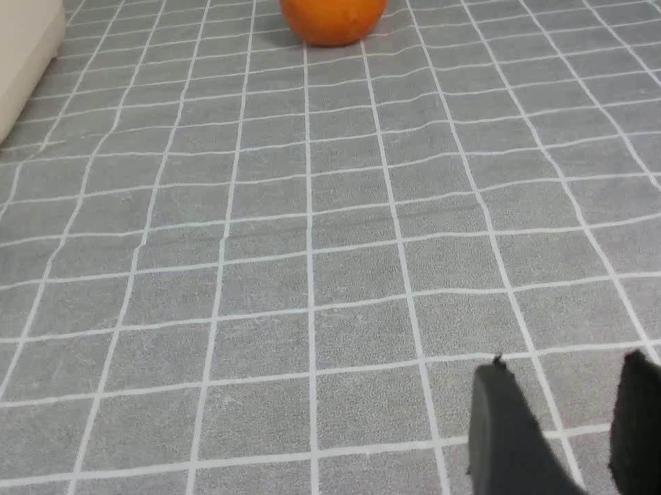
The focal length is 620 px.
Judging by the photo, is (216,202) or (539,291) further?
(216,202)

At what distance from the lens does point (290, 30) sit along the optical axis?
573 millimetres

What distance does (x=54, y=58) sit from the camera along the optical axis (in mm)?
589

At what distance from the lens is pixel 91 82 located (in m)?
0.54

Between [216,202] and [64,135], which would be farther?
[64,135]

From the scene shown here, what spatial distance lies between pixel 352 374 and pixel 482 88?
0.871 ft

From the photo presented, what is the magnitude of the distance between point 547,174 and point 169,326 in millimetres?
227

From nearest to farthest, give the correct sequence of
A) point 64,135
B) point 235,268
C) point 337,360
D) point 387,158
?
point 337,360 → point 235,268 → point 387,158 → point 64,135

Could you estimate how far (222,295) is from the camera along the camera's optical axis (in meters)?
0.32

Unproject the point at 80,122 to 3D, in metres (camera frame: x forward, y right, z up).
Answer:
(0.482, -0.193, 0.096)

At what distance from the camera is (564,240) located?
323mm

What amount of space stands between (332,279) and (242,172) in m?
0.12

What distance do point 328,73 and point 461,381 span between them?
0.31 meters

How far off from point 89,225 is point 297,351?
0.559 feet

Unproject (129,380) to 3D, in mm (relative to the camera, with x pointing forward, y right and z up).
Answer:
(285, -93, -61)

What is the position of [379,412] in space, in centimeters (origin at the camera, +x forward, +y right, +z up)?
(25.7, 2.0, -6.8)

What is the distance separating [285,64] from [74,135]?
6.94 inches

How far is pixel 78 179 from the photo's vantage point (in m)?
0.42

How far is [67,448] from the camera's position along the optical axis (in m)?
0.26

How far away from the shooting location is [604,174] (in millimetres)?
360

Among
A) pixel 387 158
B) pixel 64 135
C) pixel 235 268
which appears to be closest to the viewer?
pixel 235 268

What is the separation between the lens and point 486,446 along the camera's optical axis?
0.287ft

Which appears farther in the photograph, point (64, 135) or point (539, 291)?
point (64, 135)
